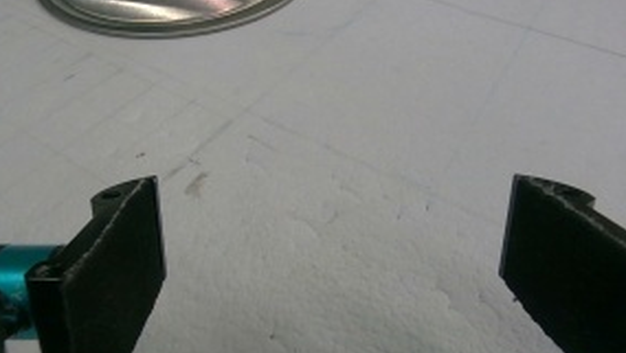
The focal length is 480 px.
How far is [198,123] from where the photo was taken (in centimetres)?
17.1

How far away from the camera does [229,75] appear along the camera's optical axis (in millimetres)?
191

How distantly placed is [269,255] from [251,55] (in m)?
0.101

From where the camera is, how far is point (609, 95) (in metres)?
0.193

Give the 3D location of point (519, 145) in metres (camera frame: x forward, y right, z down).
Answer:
(0.170, 0.071, -0.011)

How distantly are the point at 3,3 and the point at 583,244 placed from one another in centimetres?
26.4

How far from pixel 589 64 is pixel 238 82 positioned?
0.482 ft

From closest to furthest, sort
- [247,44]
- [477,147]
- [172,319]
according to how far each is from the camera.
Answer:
[172,319], [477,147], [247,44]

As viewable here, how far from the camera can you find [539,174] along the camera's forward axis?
0.161m

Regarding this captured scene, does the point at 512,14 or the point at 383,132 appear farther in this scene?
the point at 512,14

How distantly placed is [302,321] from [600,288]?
0.069m

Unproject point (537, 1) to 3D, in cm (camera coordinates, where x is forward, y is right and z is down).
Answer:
(24.5, 11.1, -8.7)

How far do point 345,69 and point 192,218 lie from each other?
9.4 centimetres

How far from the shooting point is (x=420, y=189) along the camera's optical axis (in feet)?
0.504

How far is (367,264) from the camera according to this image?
0.133 m

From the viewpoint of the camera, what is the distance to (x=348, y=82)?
19.2 centimetres

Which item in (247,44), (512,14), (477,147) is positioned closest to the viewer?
(477,147)

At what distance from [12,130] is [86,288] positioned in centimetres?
13.4

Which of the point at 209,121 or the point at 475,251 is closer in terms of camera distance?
the point at 475,251

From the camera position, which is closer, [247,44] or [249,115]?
[249,115]

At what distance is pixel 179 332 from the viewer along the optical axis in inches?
4.58

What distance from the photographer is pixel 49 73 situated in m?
0.188

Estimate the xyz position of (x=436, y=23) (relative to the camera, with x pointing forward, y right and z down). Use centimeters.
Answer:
(22.6, 5.7, -7.1)
